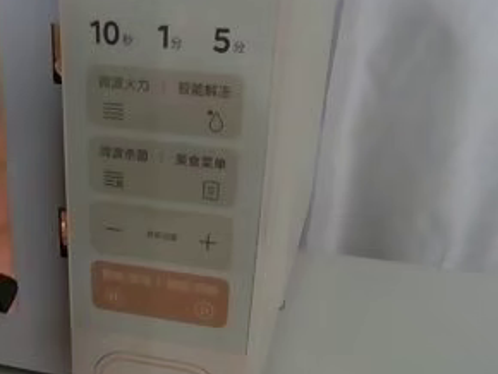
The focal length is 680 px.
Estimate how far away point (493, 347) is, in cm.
42.2
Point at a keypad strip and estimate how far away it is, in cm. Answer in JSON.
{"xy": [162, 174], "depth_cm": 25.7}
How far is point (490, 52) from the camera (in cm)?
51.4
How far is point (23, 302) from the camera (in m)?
0.307
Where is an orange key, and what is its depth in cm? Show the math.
Pixel: (157, 294)
Endpoints: (92, 283), (227, 304)
Apparent span = √((227 − 92)² + (304 − 283)²) = 137 px
Actual span ≈ 5.8 cm
Depth = focal length × actual span / apparent span = 680 × 5.8 / 137 = 28.8 cm
